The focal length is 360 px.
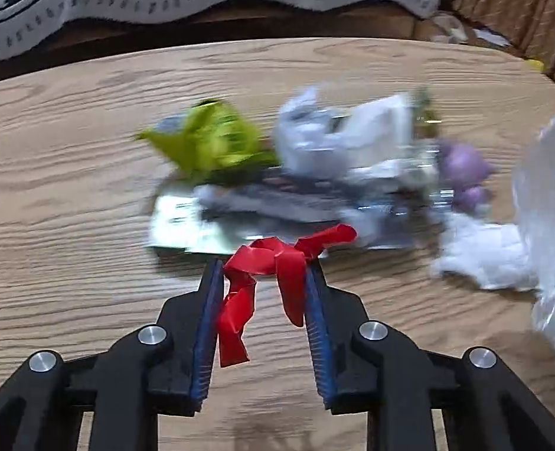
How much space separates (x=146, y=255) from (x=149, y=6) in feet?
2.40

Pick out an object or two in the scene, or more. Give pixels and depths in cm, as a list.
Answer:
- red ribbon (291, 276): 11.2 cm

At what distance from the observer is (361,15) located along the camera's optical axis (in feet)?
2.94

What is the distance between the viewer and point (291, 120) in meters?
0.20

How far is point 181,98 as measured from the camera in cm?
31.1

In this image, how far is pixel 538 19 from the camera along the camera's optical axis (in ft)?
4.54

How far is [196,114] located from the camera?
0.21 meters

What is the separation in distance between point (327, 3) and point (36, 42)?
2.485 feet

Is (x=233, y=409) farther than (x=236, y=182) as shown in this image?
No

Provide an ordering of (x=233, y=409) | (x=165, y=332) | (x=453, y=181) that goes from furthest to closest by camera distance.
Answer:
(x=453, y=181), (x=233, y=409), (x=165, y=332)

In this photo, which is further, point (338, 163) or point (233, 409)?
point (338, 163)

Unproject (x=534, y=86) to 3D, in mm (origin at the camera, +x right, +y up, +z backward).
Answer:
(396, 192, -419)

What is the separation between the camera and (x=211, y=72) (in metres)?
0.34

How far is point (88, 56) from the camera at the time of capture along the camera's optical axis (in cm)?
72.4

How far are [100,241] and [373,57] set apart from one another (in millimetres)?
360

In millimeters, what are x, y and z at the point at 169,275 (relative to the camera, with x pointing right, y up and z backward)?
(-64, -31, -211)

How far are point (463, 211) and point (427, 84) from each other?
0.20 metres

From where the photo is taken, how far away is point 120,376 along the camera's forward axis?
0.211ft
